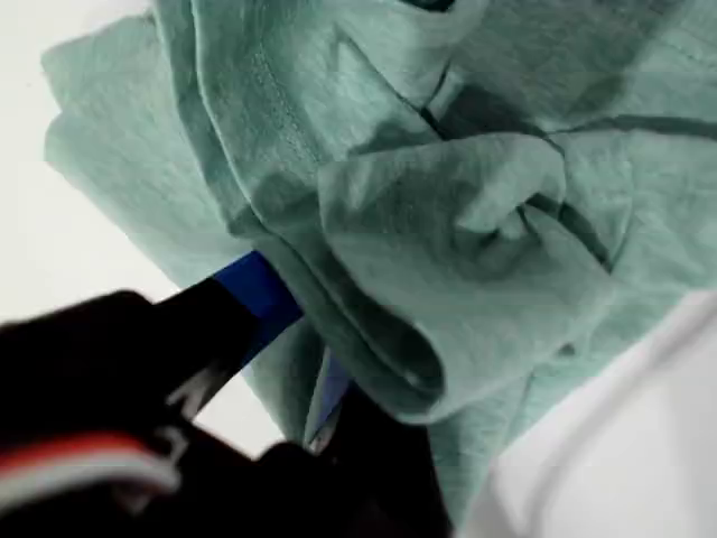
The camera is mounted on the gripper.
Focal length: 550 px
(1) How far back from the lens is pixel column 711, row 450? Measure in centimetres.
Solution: approx. 15.0cm
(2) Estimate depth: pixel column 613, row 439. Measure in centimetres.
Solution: approx. 16.2cm
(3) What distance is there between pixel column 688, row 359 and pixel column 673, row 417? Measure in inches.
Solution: approx. 0.7in
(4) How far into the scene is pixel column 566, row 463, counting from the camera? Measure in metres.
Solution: approx. 0.170m
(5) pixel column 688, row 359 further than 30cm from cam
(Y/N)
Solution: N
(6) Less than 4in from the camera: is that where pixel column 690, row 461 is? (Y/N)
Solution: N
